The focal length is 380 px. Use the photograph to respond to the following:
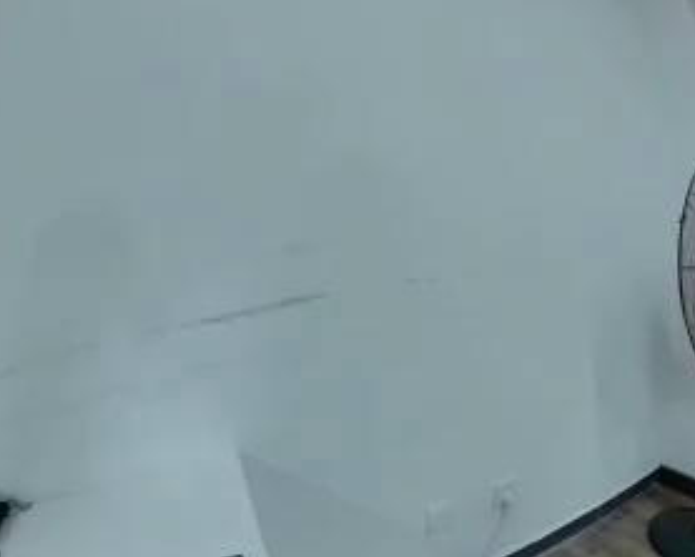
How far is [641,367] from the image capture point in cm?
133.5

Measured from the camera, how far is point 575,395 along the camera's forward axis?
46.17 inches

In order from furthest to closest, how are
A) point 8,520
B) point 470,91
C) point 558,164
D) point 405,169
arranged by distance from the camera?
point 558,164 → point 470,91 → point 405,169 → point 8,520

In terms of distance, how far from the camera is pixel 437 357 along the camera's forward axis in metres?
0.966

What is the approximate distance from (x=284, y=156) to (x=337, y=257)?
24.7cm

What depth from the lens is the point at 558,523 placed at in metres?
1.161

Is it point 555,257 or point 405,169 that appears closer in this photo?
point 405,169

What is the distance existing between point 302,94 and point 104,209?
49.6 cm

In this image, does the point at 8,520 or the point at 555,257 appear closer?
the point at 8,520

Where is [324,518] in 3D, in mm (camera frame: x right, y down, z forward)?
(-44, 597, 826)

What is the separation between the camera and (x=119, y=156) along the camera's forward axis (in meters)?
0.725

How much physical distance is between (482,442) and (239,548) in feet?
2.691

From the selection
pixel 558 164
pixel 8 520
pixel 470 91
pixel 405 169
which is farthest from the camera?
pixel 558 164

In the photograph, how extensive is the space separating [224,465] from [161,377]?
0.761 feet

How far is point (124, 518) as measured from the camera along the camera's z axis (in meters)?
0.509

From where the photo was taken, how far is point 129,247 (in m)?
0.718

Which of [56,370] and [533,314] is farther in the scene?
[533,314]

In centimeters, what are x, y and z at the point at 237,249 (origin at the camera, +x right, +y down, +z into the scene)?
(-22.8, -6.7, 80.0)

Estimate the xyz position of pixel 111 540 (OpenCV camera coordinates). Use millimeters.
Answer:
(-387, 407, 439)

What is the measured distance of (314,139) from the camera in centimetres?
88.2

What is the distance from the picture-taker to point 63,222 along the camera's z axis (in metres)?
0.673

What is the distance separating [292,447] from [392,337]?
0.359m

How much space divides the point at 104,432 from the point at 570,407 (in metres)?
1.385
